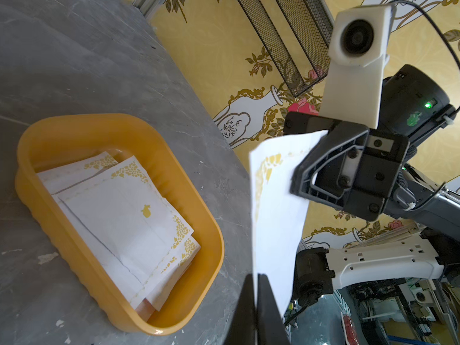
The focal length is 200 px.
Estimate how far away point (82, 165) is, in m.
0.247
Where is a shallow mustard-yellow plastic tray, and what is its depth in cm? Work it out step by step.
Pixel: (59, 140)
Edges: (54, 117), (195, 311)
Size in pixels = √((195 - 54)² + (311 - 117)²) = 240 px
Physical size ≈ 23.9 cm
Depth = focal length × physical size / size in pixels = 200 × 23.9 / 240 = 19.9 cm
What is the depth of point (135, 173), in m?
0.291
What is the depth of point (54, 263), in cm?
19.9
